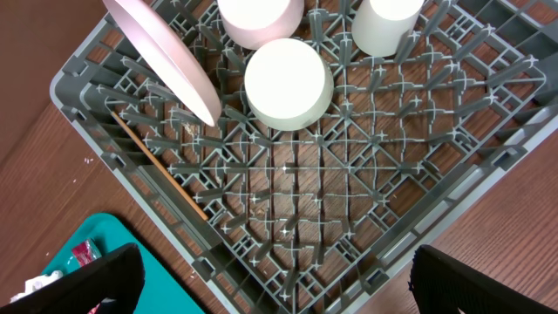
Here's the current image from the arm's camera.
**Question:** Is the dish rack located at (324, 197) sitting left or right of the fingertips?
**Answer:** Right.

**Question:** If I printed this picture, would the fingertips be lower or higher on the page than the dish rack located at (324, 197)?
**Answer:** Lower.

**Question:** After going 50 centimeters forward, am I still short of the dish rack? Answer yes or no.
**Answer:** No.

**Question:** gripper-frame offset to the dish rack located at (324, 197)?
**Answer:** Right: 6.8 centimeters / down: 15.5 centimeters / forward: 27.9 centimeters.

